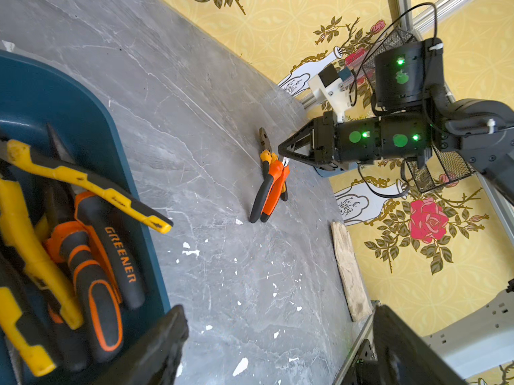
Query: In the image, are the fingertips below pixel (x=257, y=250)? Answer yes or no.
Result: Yes.
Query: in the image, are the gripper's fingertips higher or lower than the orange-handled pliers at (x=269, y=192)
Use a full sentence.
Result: The gripper's fingertips are lower in the image.
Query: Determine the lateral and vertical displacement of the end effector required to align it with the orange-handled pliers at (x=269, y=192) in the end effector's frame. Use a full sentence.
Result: The gripper should go 1.3 cm to the left and 10.1 cm down.
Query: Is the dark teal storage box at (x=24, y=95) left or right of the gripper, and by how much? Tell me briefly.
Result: My estimate is 20.5 cm to the left.
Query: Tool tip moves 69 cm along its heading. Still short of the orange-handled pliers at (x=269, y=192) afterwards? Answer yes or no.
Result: no
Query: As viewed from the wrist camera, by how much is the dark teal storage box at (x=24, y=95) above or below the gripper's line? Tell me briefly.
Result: You need 6.9 cm up.
